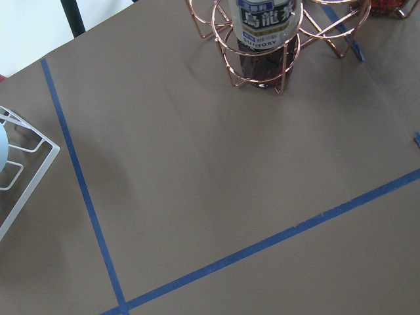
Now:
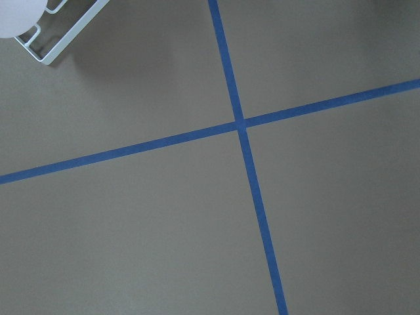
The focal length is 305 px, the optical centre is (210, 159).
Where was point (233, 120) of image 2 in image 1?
[117, 304]
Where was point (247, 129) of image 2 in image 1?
[130, 311]
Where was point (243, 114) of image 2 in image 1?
[125, 298]
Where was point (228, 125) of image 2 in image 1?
[113, 310]
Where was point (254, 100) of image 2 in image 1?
[131, 283]
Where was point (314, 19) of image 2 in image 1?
[169, 202]
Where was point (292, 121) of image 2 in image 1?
[165, 298]
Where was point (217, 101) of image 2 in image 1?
[102, 289]
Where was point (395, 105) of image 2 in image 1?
[251, 268]
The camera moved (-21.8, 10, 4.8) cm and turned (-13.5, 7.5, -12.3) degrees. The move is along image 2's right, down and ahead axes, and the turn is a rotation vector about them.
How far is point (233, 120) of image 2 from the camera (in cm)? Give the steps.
In image 1: (117, 304)
Lens distortion: small
Corrected for the turn = (117, 304) rotated by (13.5, -7.5, 12.3) degrees = (59, 203)
Disparity in x = 59 - 233 = -174 px
Pixels from centre = 59 - 210 = -151 px
Depth = (focal length * move right - pixels from centre * move ahead) / disparity = (305 * (-21.8) - (-151) * 4.8) / (-174) = (-6649 - (-724.8)) / (-174) = -5924.2 / (-174) = 34.0 cm
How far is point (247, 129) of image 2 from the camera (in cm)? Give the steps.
In image 1: (130, 311)
Lens distortion: small
Corrected for the turn = (130, 311) rotated by (13.5, -7.5, 12.3) degrees = (71, 211)
Disparity in x = 71 - 247 = -176 px
Pixels from centre = 71 - 210 = -139 px
Depth = (focal length * move right - pixels from centre * move ahead) / disparity = (305 * (-21.8) - (-139) * 4.8) / (-176) = (-6649 - (-667.2)) / (-176) = -5981.8 / (-176) = 34.0 cm
